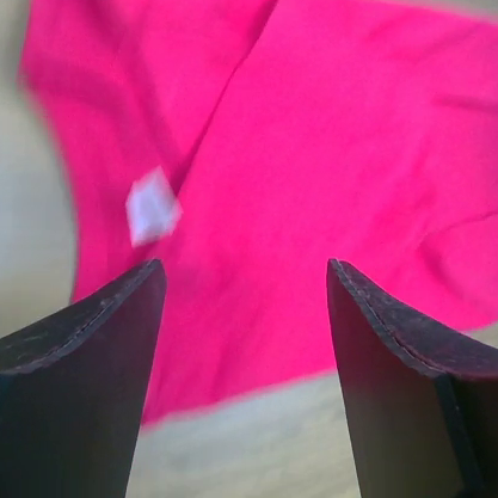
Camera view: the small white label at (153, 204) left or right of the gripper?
Left for the small white label at (153, 204).
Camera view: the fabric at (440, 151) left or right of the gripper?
Right for the fabric at (440, 151).
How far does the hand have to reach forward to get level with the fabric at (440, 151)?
I'd say 20.1 centimeters.
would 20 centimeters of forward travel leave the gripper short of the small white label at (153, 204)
nope
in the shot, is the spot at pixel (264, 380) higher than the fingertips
Nope.
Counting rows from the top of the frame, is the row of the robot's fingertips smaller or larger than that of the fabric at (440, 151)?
The row number is larger for the robot's fingertips.
